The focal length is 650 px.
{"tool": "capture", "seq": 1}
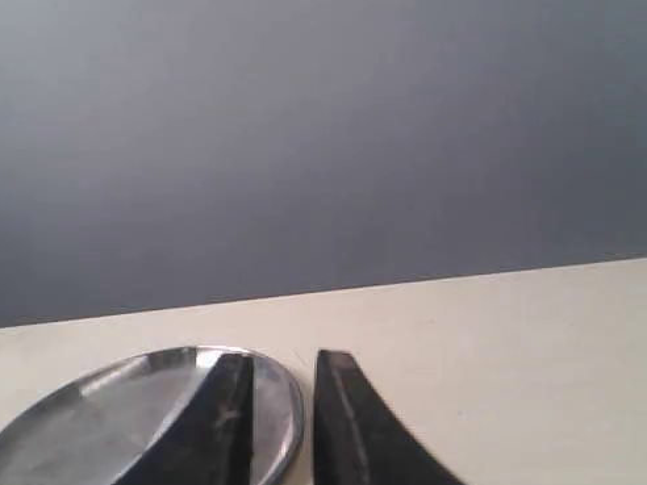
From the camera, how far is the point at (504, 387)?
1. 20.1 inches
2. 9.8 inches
1

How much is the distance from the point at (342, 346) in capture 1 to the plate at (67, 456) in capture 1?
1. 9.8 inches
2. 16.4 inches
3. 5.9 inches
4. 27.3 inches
1

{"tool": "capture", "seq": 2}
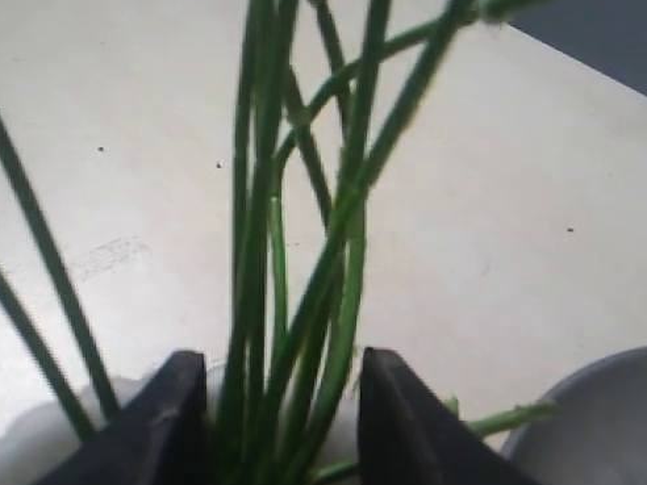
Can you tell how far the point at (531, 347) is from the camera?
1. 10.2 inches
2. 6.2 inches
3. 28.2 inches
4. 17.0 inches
1

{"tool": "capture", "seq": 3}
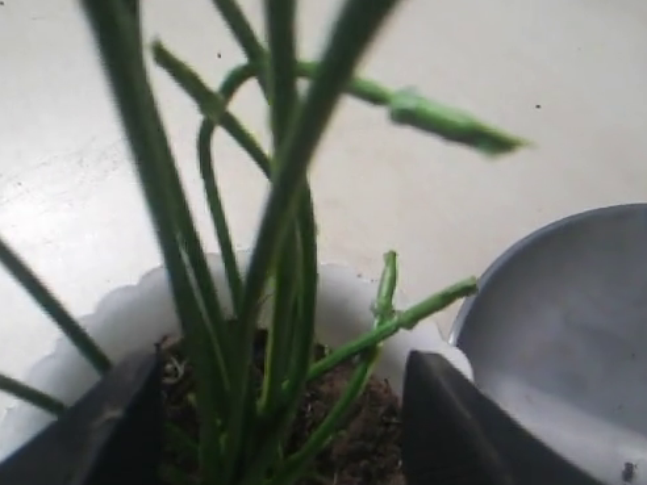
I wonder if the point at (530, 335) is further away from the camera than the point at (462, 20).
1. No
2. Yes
1

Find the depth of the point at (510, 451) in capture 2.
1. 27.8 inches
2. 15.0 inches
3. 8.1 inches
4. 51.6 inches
3

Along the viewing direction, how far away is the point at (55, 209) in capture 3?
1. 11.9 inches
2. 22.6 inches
1

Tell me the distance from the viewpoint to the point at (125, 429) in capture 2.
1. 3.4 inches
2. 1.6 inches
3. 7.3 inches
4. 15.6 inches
1

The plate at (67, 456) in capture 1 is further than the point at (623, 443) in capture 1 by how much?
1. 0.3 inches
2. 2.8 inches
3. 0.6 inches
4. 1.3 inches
2

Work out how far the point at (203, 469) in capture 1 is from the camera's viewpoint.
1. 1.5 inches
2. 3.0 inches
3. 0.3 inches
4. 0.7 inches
2

